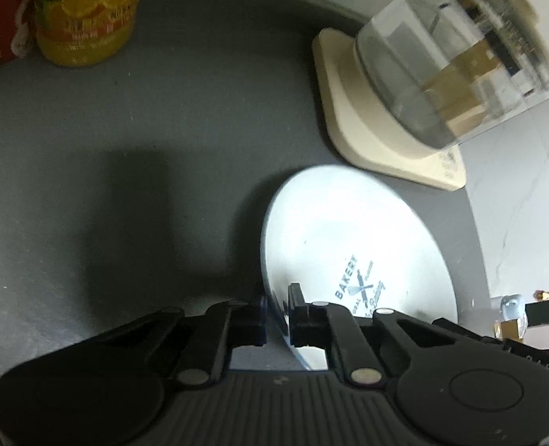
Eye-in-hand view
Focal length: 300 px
Q: For the spot at x=39, y=282 and the spot at x=323, y=280, whose distance to the camera is larger?
A: spot at x=323, y=280
Q: Need depth of the spot at x=344, y=277 from the camera. Give it in mm.
A: 199
Q: Find the depth of the spot at x=144, y=47. Give it in mm.
A: 186
Q: Which of the two, the spot at x=329, y=38 or the spot at x=437, y=221, is further from the camera?
A: spot at x=437, y=221
Q: At what distance from the camera does the spot at x=191, y=290 appear, in mm?
A: 169
Q: Please estimate how far the spot at x=329, y=38 lies from the spot at x=323, y=280. Give it in mm.
A: 235
Q: What's the spatial distance between the spot at x=191, y=290 and the spot at x=437, y=221, in mm?
A: 276
